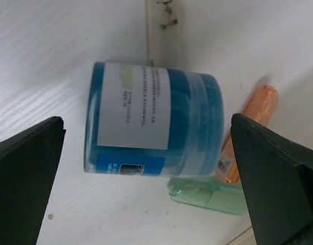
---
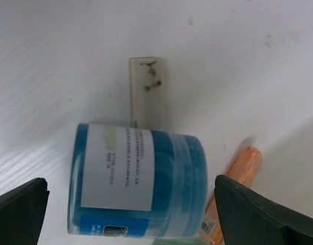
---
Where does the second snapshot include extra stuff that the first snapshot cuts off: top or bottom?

top

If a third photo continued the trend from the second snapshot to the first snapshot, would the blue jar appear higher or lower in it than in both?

higher

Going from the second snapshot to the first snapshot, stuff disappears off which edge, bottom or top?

top

